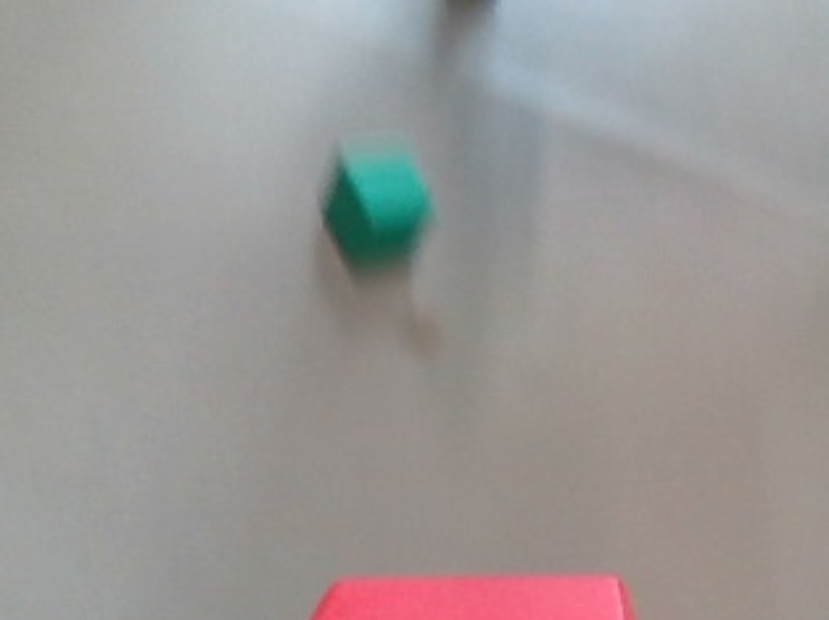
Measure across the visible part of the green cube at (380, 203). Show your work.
Real size: about 6.8 cm
Opposite edges: (326, 203), (429, 203)
Size in the image = 429 - 326 = 103 px
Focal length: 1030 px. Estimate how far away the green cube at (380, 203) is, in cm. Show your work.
Distance from the camera = focal length * real size / size in the image = 1030 * 6.8 / 103 = 68.0 cm
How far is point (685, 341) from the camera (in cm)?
75.9
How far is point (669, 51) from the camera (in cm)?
100.2
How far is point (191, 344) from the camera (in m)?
0.585
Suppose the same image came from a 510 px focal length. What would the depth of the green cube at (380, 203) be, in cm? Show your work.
Distance from the camera = focal length * real size / size in the image = 510 * 6.8 / 103 = 33.7 cm
